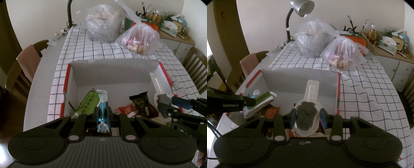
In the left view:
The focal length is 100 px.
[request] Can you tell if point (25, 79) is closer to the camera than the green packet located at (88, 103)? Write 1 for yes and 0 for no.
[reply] 0
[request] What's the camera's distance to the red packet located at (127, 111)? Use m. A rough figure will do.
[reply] around 0.26 metres
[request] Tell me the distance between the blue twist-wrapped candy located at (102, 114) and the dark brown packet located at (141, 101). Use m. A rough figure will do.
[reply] around 0.14 metres
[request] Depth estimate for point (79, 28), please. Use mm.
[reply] around 575 millimetres
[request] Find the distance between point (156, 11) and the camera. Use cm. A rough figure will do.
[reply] around 51 centimetres
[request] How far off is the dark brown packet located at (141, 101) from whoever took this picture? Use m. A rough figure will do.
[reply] around 0.23 metres
